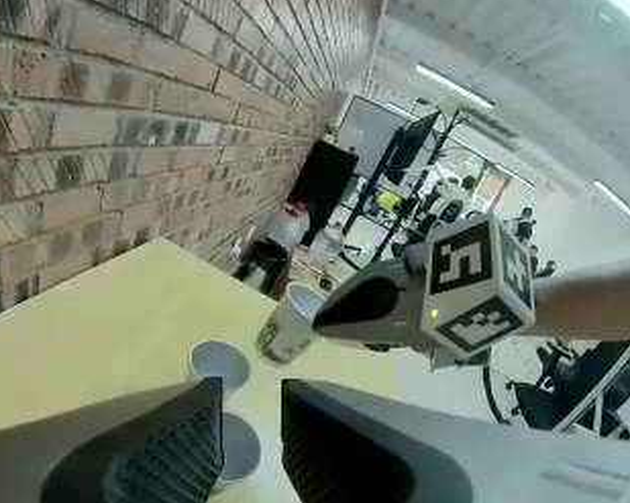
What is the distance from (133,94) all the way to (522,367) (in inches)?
163.99

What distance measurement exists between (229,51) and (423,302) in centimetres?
60.1

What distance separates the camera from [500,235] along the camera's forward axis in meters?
0.219

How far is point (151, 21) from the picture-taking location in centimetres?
31.2

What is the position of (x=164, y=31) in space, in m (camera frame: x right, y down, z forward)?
(-0.205, -0.321, 0.346)

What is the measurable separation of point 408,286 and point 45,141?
42.3 centimetres

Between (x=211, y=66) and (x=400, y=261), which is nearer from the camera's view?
(x=400, y=261)

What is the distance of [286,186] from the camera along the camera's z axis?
2.242 metres

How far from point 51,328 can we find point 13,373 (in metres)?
0.091

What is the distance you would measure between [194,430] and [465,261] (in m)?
0.208

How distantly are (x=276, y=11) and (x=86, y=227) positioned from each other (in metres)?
0.676

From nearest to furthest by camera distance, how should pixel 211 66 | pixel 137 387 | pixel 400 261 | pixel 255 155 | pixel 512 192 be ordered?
1. pixel 400 261
2. pixel 137 387
3. pixel 211 66
4. pixel 255 155
5. pixel 512 192

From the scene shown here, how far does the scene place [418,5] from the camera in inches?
111.16

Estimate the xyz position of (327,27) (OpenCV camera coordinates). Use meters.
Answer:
(0.090, -0.960, 1.157)

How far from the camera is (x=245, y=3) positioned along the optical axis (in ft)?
1.641

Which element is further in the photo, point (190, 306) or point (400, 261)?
point (190, 306)

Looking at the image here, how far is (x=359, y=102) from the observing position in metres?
3.417

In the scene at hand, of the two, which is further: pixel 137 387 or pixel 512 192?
pixel 512 192

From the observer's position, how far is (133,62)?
326 millimetres

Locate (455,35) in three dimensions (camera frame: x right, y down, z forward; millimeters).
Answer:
(1723, -2416, 3047)

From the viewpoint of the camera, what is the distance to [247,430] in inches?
11.29

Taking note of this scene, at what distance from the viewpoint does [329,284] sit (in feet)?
6.509

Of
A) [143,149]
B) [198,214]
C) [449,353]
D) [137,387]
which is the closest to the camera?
[449,353]
